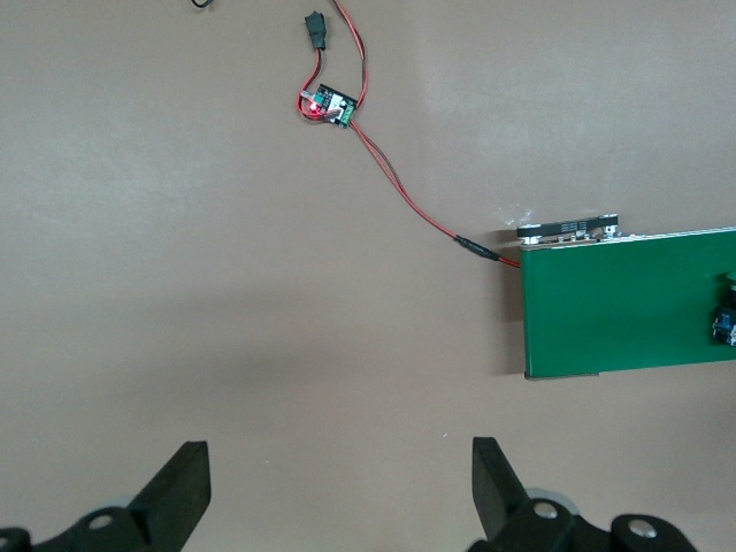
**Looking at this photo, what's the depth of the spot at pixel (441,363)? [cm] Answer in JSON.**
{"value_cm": 58.8}

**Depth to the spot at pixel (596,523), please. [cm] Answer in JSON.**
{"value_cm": 62.1}

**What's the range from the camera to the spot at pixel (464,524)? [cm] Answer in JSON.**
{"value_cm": 62.9}

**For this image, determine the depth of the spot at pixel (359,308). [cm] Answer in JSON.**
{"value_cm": 57.8}

